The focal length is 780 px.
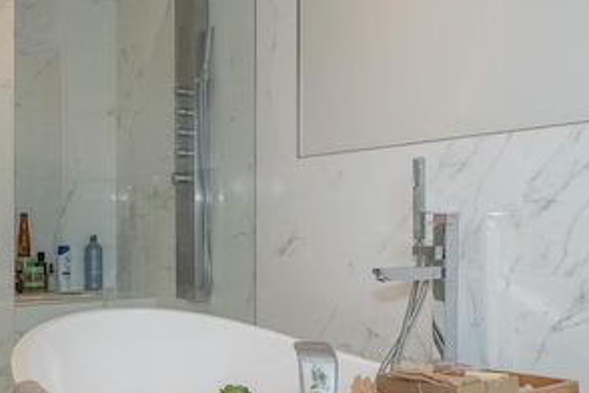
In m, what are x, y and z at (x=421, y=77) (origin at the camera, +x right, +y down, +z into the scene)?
(0.32, -0.30, 1.92)

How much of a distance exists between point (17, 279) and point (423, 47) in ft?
4.57

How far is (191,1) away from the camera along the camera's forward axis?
106 inches

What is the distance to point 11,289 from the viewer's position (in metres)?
2.40

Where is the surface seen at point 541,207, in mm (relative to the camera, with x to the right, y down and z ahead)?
(512, 24, 1553)

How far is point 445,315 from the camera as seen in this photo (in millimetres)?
1665

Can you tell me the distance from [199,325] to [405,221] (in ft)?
2.06

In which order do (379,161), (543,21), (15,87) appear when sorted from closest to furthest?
(543,21) → (379,161) → (15,87)

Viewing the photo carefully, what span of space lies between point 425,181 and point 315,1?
2.67 feet

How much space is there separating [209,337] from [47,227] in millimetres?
827

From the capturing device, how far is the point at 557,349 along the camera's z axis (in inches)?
59.8

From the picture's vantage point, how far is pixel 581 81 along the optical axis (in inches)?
58.0

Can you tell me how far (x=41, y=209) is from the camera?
8.58 feet

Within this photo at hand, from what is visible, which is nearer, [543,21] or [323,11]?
[543,21]

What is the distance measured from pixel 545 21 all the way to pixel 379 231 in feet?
2.40

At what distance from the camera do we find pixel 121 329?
2113 mm

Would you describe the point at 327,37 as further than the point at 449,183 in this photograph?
Yes

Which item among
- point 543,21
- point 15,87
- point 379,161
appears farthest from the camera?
point 15,87

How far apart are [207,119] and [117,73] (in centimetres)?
34

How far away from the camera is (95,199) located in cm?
270

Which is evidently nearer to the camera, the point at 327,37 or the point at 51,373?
the point at 51,373

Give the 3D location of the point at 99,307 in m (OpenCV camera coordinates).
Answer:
(-0.59, 0.34, 2.55)

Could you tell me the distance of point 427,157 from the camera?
1874 mm
